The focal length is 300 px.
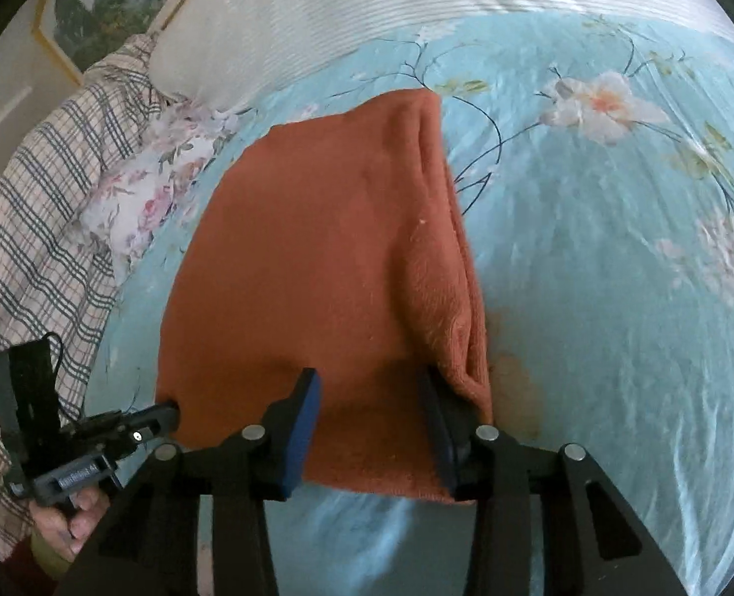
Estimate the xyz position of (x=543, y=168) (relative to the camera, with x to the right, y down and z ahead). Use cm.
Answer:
(10.7, -7.9, 14.8)

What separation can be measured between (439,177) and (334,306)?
0.084m

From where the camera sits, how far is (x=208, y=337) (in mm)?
166

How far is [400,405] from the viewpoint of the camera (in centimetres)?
10.7

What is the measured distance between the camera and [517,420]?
9.2 centimetres

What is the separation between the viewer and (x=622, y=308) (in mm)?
84

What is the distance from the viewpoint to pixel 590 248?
10.6 centimetres

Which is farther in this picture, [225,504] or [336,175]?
[336,175]

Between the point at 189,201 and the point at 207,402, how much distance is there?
45.3cm

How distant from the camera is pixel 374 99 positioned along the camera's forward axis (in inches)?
8.49

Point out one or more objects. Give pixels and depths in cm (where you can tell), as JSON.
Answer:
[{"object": "checked cloth", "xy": [44, 210]}, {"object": "small floral pillow", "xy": [142, 195], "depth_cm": 47.4}]

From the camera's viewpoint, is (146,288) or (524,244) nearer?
(524,244)

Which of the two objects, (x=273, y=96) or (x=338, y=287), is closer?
(x=338, y=287)

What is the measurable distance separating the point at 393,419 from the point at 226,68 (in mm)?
694

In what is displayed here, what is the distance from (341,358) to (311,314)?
0.086ft

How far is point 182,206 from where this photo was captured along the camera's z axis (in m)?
0.480

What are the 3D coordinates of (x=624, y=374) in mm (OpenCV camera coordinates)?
(87, 26, 72)

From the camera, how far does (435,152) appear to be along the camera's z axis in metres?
0.152
